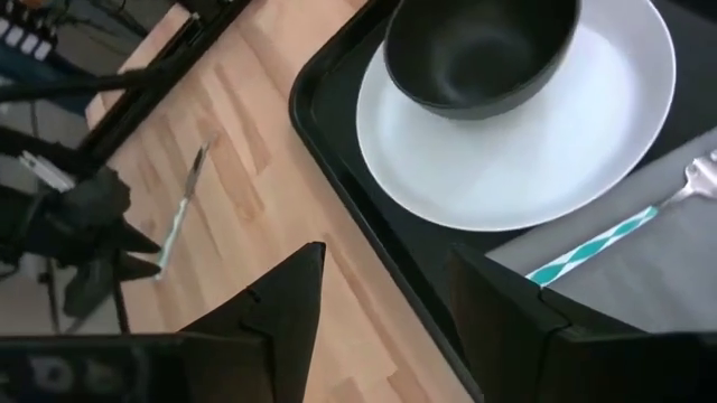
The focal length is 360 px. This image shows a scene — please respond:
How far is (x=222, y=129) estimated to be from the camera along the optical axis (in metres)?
0.53

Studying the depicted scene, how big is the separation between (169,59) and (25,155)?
0.900ft

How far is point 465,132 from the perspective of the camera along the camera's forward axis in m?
0.35

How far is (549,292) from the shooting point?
0.243 feet

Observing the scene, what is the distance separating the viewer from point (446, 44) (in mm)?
349

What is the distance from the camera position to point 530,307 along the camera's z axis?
6.8 cm

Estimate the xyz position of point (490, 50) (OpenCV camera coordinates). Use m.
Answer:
(0.124, -0.138, 0.336)

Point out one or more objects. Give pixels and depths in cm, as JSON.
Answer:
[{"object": "teal-handled fork", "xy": [606, 242], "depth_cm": 26.3}]

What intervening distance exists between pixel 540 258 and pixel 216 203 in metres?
0.40

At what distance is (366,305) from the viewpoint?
1.162 feet

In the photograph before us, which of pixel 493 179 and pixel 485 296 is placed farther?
pixel 493 179

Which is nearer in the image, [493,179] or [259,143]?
[493,179]

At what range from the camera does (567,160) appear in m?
0.30

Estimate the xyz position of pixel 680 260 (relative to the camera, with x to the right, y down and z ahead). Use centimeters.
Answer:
(21.8, 4.1, 24.3)

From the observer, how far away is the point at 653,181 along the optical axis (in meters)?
0.26

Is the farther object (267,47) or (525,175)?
(267,47)

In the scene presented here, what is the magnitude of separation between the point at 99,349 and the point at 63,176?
74.7cm

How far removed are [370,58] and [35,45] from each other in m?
1.64
